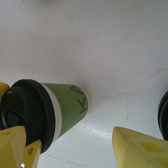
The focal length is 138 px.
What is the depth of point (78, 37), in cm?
24.1
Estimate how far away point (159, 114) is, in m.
0.15
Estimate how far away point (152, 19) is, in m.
0.18
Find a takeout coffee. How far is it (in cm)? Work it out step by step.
Position in the image: (64, 110)
Endpoints: (7, 89), (72, 127)
Span in pixels = √((72 - 7)² + (127 - 89)²) = 75 px
Actual span ≈ 9.1 cm
Distance from the camera = focal length · actual span / span in pixels = 138 · 9.1 / 75 = 16.7 cm
